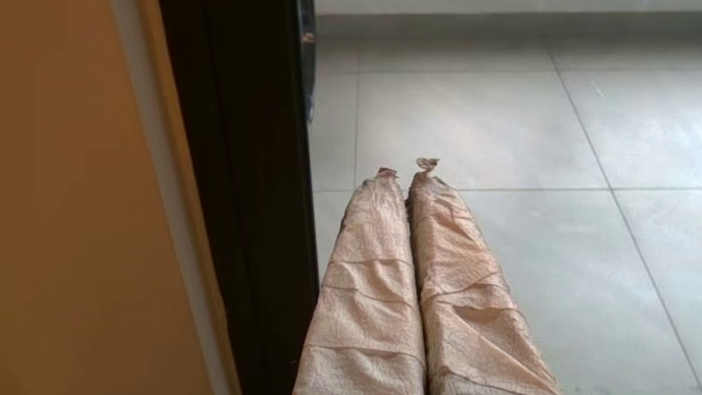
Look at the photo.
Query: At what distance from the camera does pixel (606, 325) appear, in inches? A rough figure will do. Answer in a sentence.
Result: Pixel (606, 325) sits 49 in from the camera.
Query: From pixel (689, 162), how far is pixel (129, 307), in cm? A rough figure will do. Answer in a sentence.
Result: The actual distance between pixel (689, 162) and pixel (129, 307) is close to 148 cm.
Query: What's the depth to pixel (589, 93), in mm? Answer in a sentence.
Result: Pixel (589, 93) is at a depth of 1892 mm.
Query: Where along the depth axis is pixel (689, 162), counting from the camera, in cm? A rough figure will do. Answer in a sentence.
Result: Seen from the camera, pixel (689, 162) lies at a depth of 164 cm.
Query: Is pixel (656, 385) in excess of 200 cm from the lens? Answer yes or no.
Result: No
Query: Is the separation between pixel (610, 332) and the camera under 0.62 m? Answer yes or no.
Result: No
